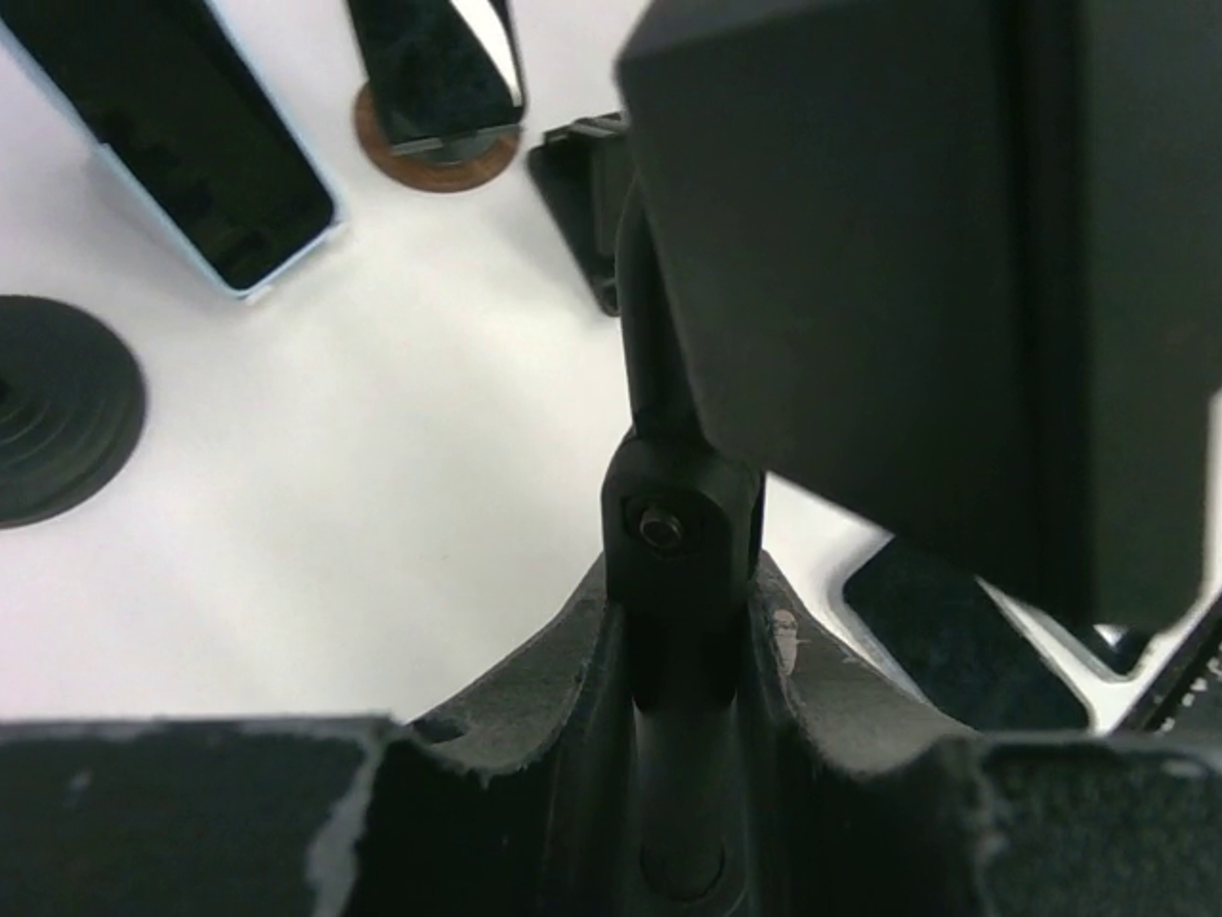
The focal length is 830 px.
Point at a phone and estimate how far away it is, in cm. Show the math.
Pixel: (438, 48)
Opposite edges: (370, 79), (517, 47)
Apparent size = √((517 − 370)² + (79 − 47)²) = 150 px
Actual size ≈ 7.3 cm
Distance = focal length × actual size ÷ apparent size = 830 × 7.3 ÷ 150 = 40.4 cm
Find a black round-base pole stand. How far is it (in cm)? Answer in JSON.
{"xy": [6, 377], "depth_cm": 36.9}
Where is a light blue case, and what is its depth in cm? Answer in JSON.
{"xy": [252, 291], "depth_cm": 40.1}
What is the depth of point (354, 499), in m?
0.40
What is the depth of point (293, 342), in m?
0.42
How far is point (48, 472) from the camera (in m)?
0.36
